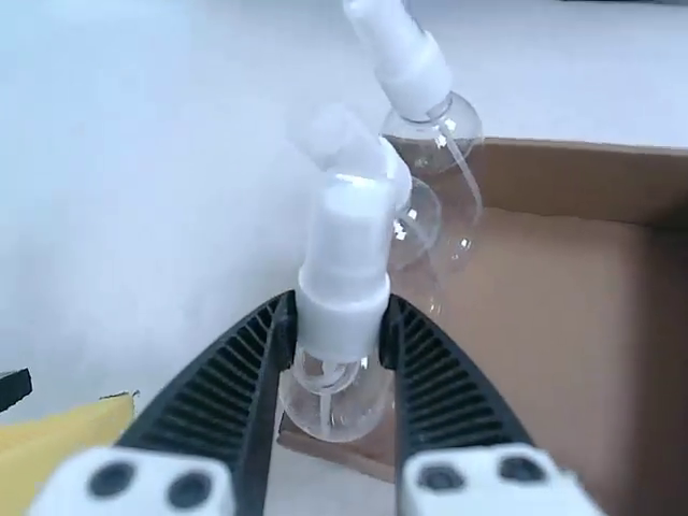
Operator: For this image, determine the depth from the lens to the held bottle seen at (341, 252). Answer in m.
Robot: It's about 0.125 m away.
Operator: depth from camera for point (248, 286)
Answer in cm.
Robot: 28.9 cm.
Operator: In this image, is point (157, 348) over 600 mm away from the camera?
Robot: No.
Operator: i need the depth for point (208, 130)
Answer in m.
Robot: It's 0.371 m away.
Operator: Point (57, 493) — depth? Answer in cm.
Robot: It's 6.9 cm away.
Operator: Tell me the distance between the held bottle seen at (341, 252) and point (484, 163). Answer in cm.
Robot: Somewhere around 13.4 cm.
